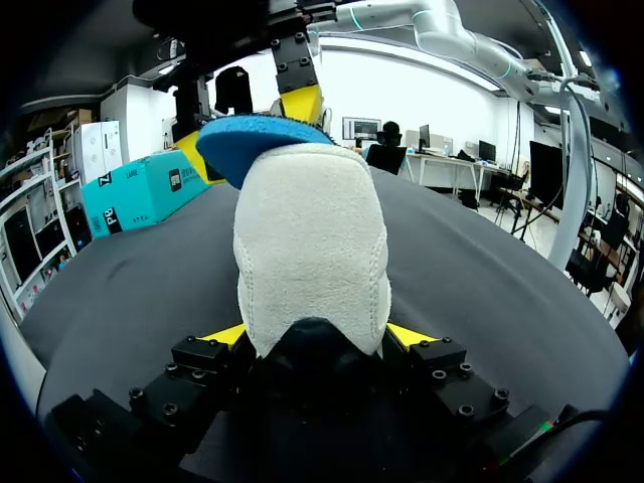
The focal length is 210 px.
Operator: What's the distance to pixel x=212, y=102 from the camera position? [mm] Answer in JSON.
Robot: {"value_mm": 2407}
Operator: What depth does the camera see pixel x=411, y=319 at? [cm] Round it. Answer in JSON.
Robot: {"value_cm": 14}
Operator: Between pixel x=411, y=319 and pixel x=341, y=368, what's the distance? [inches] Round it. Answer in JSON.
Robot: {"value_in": 4}
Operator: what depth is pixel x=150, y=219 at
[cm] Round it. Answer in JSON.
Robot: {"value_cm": 36}
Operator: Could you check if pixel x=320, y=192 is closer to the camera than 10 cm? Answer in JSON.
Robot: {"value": true}
